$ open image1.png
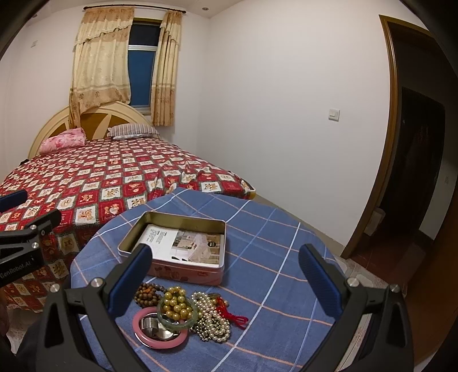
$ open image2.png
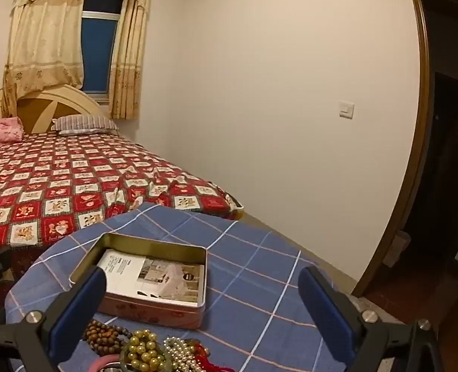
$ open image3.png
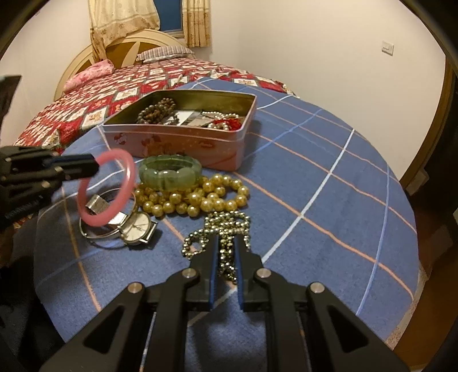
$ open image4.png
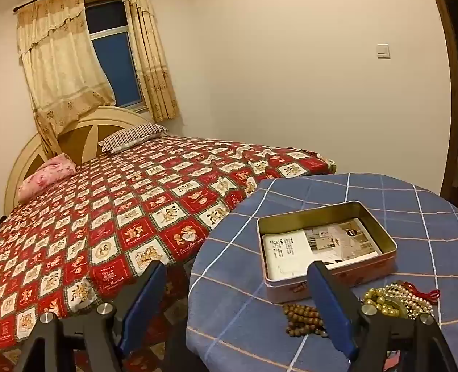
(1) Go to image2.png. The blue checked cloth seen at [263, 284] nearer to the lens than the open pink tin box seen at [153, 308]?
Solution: No.
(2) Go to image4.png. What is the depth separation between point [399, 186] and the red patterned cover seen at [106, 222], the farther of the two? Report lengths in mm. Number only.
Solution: 146
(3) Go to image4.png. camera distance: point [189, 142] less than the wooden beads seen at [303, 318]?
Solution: No.
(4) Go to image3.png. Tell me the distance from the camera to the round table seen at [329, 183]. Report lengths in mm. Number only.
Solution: 183
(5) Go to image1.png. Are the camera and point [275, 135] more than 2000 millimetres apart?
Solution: No.
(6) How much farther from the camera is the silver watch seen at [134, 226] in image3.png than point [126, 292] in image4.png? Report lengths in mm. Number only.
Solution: 51
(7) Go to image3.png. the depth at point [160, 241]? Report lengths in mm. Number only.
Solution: 134
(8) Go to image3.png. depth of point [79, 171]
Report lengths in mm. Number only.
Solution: 122
